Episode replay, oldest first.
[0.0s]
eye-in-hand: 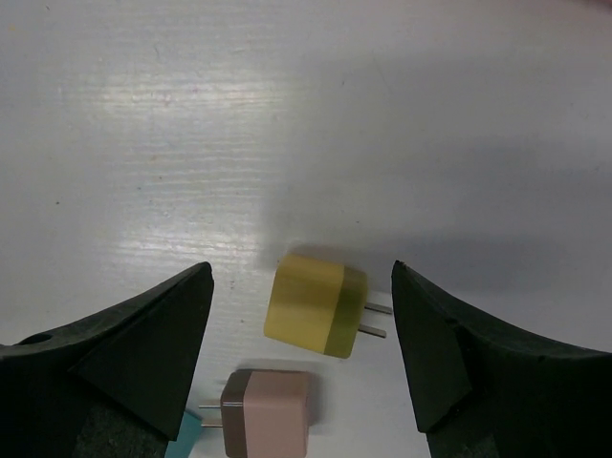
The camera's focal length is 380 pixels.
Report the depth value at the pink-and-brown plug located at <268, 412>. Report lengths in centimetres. 19.3 cm.
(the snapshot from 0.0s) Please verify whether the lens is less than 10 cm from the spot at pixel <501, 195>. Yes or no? No.
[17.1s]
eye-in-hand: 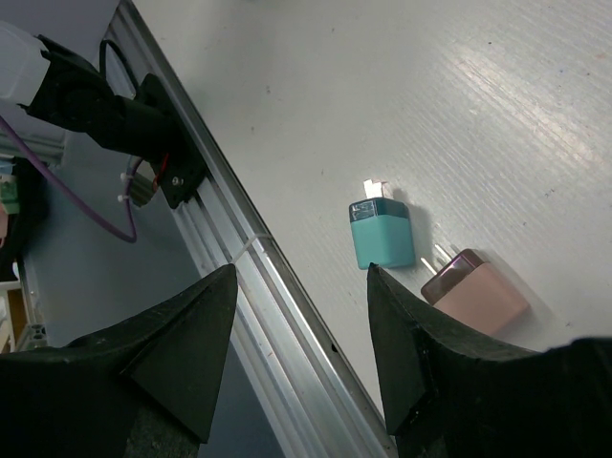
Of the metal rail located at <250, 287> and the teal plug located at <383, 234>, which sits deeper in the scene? The metal rail.
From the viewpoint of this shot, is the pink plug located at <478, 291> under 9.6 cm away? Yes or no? No.
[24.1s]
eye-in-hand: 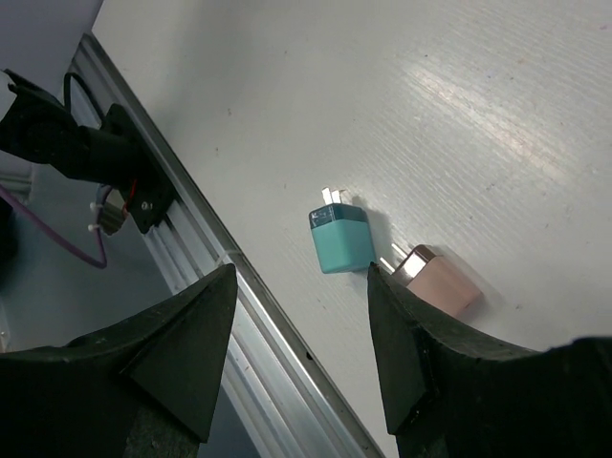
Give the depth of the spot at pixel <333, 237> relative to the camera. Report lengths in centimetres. 24.7 cm.
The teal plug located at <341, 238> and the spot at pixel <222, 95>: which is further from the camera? The spot at pixel <222, 95>.
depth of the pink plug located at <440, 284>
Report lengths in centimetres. 21.9 cm.
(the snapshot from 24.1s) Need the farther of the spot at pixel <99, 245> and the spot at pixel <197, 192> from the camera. The spot at pixel <99, 245>.
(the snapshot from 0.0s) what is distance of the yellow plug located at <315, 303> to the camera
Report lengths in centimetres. 17.7 cm.
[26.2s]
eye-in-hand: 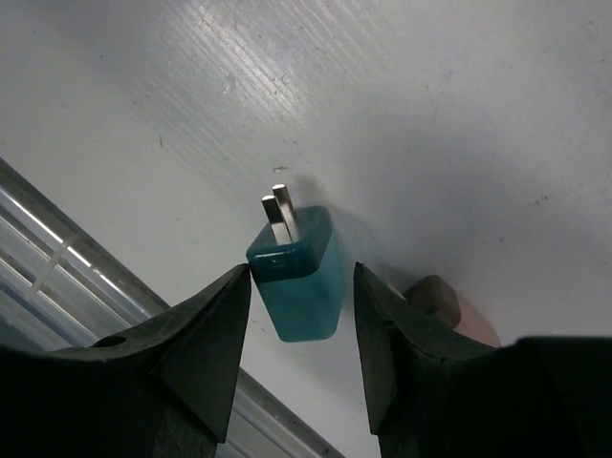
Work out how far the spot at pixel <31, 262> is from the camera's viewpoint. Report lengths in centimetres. 22.1 cm.
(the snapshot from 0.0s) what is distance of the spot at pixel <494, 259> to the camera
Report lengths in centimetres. 19.2 cm.
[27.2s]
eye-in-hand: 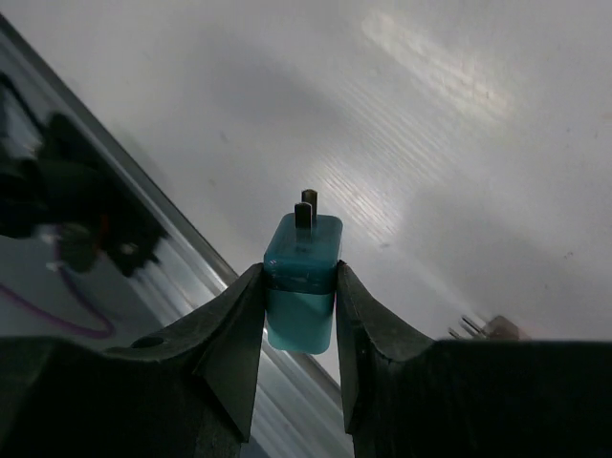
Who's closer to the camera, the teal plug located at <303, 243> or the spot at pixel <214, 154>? The teal plug located at <303, 243>.
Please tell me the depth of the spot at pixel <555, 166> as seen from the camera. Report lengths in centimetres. 21.1 cm.
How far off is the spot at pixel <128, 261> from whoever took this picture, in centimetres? 36.6 cm.
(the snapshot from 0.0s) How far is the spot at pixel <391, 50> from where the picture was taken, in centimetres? 17.4 cm.
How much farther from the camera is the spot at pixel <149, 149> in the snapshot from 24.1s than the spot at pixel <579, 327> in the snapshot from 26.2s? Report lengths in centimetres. 28.0 cm.
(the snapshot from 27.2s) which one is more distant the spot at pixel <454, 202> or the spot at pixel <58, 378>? The spot at pixel <454, 202>.
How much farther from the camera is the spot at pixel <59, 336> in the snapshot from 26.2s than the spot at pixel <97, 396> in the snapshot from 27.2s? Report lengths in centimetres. 21.1 cm.
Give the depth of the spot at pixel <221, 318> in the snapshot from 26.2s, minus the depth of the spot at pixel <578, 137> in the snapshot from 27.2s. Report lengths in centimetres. -10.0 cm.
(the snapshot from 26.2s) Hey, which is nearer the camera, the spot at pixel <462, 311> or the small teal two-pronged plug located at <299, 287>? The small teal two-pronged plug located at <299, 287>.
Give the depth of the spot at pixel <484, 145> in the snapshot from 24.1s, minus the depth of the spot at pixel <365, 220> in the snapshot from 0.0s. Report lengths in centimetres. 4.4 cm.
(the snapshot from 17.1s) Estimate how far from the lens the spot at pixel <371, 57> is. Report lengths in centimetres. 29.9 cm.
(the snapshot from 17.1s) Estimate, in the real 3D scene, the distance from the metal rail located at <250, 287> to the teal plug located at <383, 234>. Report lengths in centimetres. 17.0 cm.
